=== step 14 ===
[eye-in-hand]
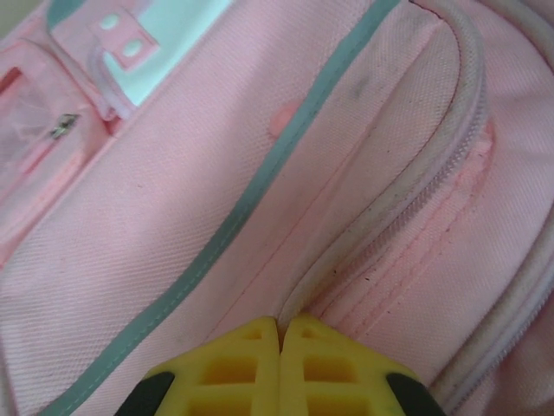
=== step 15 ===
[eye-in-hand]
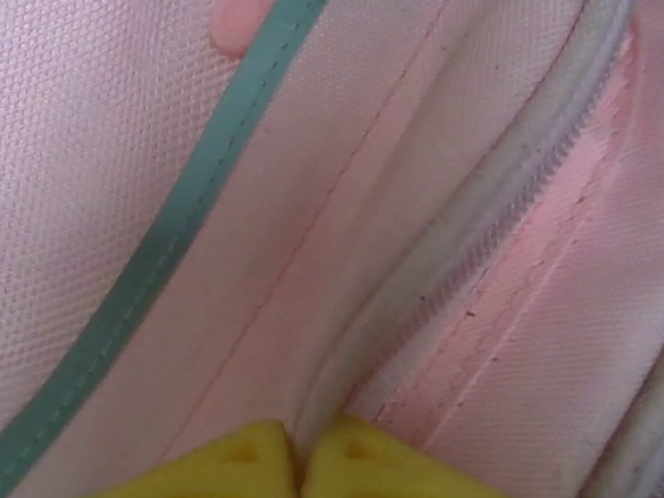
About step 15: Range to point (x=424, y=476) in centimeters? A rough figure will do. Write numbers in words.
eight centimetres
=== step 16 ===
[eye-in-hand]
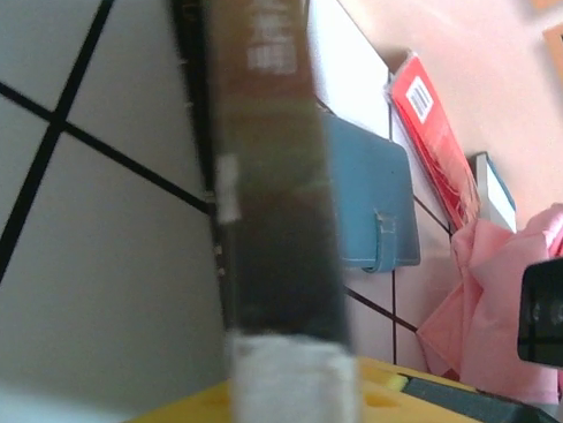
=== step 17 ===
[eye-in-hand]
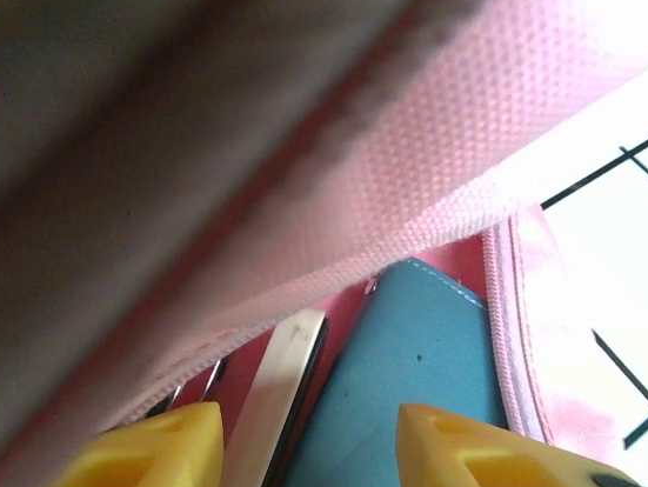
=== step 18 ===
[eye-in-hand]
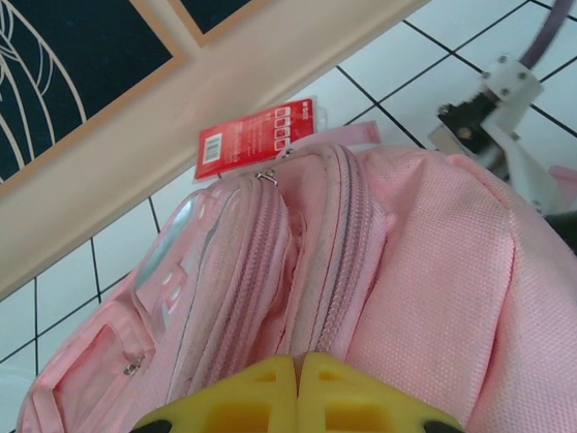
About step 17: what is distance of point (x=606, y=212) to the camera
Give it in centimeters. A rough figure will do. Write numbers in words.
twenty-five centimetres
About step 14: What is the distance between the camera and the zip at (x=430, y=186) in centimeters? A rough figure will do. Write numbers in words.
ten centimetres
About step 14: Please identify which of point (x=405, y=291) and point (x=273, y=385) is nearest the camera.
point (x=273, y=385)
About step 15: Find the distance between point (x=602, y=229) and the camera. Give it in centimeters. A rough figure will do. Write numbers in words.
eleven centimetres
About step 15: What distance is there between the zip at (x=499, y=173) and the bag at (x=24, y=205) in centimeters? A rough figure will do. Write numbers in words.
nine centimetres
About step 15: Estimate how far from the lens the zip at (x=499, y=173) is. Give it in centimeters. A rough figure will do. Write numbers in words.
ten centimetres
